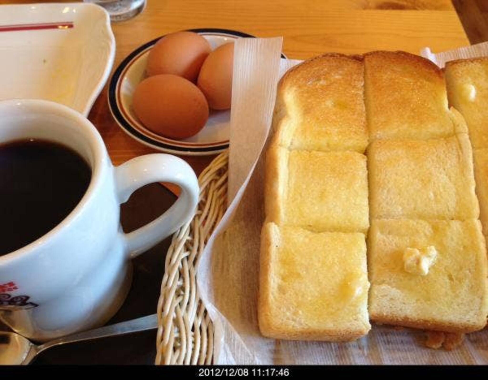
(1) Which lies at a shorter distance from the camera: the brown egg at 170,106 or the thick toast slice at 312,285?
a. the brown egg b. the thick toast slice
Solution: b. the thick toast slice
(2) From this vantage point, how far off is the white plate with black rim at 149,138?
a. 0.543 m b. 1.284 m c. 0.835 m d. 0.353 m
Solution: a. 0.543 m
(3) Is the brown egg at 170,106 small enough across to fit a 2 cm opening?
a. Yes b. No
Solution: b. No
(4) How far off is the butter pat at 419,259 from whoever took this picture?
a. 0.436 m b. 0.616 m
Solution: a. 0.436 m
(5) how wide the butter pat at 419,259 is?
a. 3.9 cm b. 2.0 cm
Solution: b. 2.0 cm
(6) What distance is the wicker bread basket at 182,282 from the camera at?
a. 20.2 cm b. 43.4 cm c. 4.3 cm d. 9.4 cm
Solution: b. 43.4 cm
